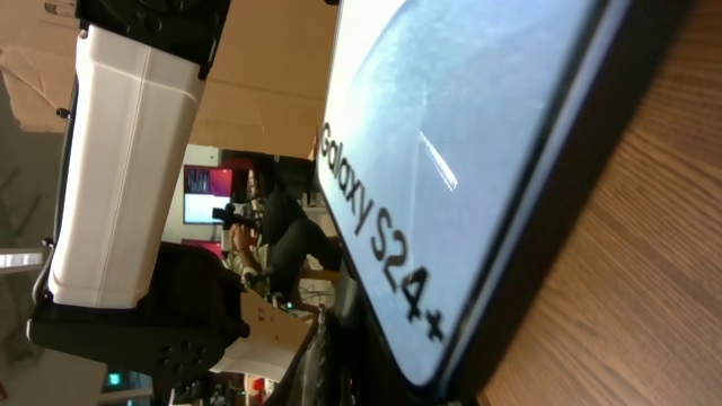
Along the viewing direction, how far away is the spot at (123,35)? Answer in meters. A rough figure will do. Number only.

0.17

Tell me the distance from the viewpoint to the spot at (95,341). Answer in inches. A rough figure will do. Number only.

10

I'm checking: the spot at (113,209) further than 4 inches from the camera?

yes

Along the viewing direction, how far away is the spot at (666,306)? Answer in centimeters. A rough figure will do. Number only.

28

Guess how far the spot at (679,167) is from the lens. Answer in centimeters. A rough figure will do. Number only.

28

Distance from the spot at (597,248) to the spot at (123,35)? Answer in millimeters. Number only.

389

